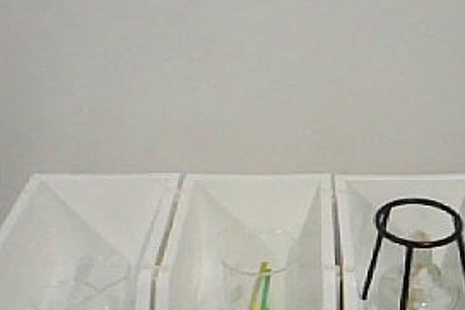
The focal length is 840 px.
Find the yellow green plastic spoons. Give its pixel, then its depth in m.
(260, 309), 0.821 m
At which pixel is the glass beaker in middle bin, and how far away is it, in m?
(257, 304), 0.825 m
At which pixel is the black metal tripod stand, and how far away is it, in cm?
(383, 214), 88.6 cm
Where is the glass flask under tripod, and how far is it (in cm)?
(416, 309), 81.3 cm
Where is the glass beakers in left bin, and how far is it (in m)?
(91, 304), 0.845 m
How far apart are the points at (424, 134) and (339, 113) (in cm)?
9.8
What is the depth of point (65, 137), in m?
0.93
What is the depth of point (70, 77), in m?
0.90
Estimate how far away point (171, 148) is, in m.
0.94
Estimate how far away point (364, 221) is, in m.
0.89
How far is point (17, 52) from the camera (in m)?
0.89
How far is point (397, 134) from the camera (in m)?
0.94
